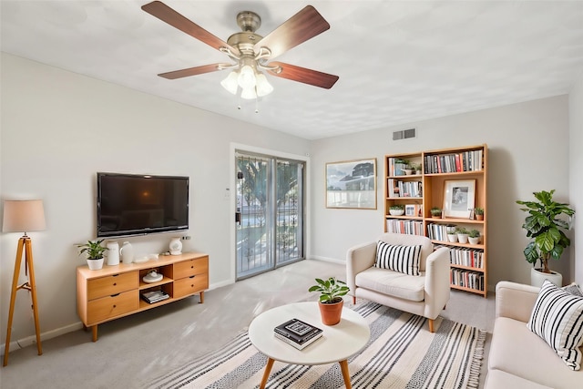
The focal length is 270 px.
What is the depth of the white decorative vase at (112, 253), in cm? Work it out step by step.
Endpoints: (112, 241), (112, 266)
True span ≈ 24.6 cm
Span in the image = 266 - 241 = 25 px
Depth = focal length · true span / span in the image = 270 · 24.6 / 25 = 265.7 cm
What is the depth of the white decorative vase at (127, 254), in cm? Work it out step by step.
Endpoints: (126, 241), (128, 264)
True span ≈ 23.7 cm
Span in the image = √((128 - 126)² + (264 - 241)²) = 23 px
Depth = focal length · true span / span in the image = 270 · 23.7 / 23 = 278.2 cm
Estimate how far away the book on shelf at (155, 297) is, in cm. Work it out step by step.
Endpoints: (143, 299), (167, 293)
True span ≈ 26.6 cm
Span in the image = √((167 - 143)² + (299 - 293)²) = 25 px
Depth = focal length · true span / span in the image = 270 · 26.6 / 25 = 287.3 cm
